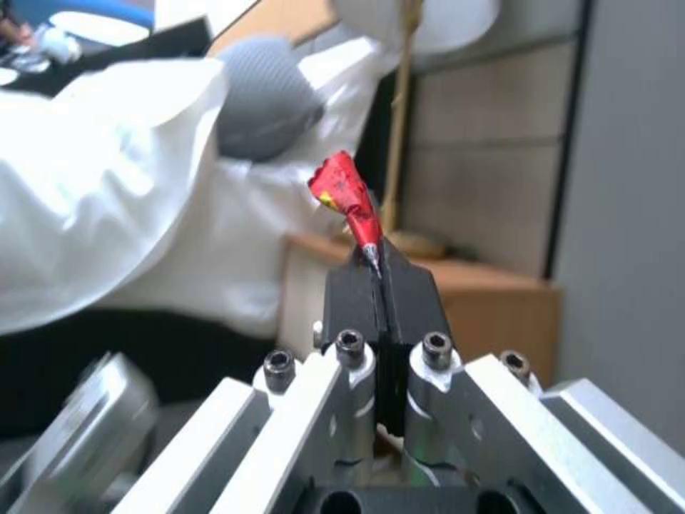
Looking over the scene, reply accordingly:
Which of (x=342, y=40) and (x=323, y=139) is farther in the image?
(x=342, y=40)

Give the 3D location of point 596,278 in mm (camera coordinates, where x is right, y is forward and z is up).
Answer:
(388, 525, -24)

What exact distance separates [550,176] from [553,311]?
17.1 centimetres

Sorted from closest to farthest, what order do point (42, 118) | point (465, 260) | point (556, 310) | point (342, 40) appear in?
point (42, 118) < point (556, 310) < point (465, 260) < point (342, 40)

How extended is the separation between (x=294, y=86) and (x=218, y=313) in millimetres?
355

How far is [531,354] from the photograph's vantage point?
52.0 cm

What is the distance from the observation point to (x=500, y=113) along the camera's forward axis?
0.66 meters

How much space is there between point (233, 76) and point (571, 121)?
0.58 metres

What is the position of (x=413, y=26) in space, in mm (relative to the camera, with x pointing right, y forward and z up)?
(133, 655, 329)

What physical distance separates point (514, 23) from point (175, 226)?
0.64 m

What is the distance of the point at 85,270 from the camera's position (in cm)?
44.1

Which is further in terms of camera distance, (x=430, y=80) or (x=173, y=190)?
(x=430, y=80)

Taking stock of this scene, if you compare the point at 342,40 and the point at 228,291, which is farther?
the point at 342,40

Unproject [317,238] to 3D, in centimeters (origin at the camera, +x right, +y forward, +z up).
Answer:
(-4.8, 65.0, 2.7)

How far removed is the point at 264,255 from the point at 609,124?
589 mm

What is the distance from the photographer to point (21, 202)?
40.1 centimetres

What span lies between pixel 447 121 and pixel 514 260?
0.906 ft

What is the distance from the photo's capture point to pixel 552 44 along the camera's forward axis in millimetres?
575

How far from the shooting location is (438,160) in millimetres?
784

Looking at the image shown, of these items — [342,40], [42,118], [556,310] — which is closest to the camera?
[42,118]

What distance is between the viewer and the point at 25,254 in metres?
0.41

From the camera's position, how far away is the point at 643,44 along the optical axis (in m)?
0.47

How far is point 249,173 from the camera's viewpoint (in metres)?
0.66
